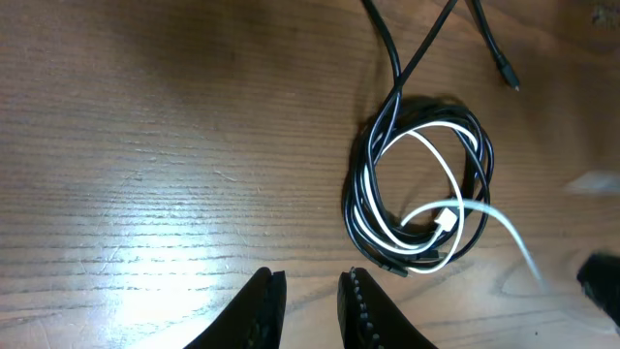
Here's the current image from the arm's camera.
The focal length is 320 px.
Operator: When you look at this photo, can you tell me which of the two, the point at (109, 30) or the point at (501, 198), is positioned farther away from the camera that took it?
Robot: point at (501, 198)
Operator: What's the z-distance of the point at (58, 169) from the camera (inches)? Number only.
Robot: 6.0
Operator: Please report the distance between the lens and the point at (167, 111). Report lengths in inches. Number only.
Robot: 6.5
